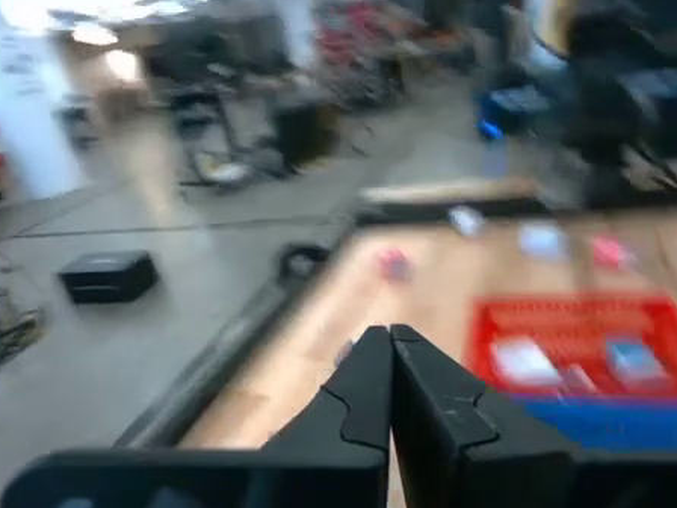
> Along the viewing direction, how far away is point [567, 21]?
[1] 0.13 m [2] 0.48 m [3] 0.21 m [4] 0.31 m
2
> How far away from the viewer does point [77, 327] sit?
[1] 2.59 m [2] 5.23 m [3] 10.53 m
1
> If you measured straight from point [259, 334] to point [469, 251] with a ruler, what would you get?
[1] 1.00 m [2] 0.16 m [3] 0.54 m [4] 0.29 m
4
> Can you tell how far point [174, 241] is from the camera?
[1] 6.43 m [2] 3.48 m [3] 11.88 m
2
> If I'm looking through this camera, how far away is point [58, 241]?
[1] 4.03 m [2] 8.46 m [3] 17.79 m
1
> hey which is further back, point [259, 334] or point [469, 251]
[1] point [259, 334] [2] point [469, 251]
2
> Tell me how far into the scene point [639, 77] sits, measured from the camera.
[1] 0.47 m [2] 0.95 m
1
